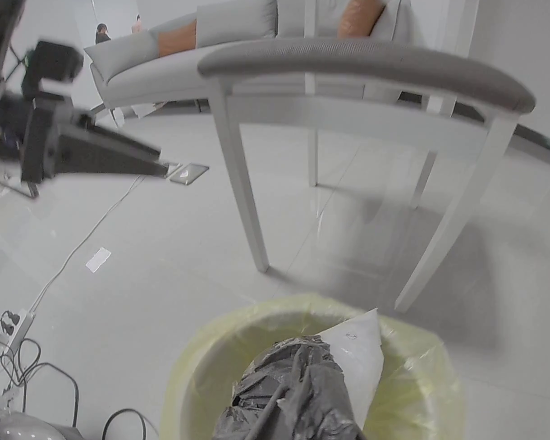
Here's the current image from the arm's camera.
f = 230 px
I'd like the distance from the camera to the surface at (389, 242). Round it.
About 57 cm
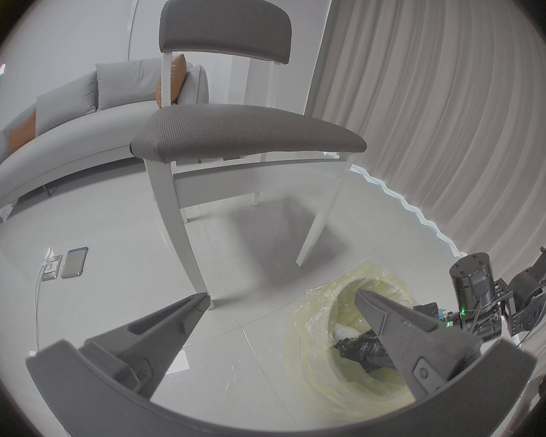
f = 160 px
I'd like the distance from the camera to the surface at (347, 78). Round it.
About 123 cm
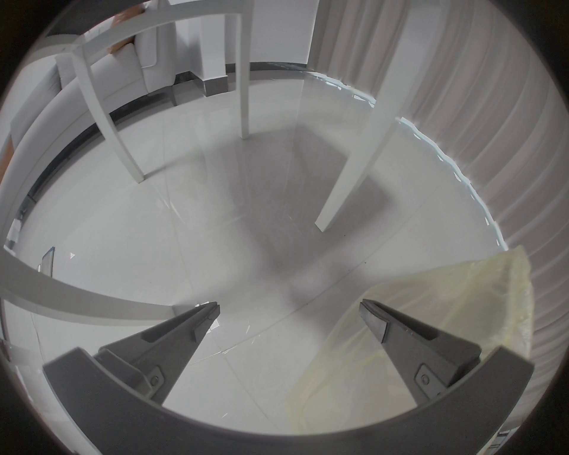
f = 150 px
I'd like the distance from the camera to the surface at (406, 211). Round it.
About 37 cm
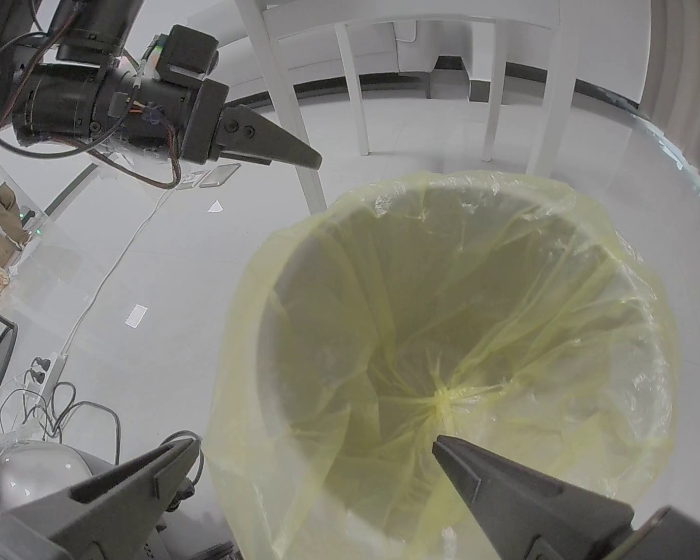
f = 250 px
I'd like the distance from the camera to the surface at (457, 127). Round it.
About 78 cm
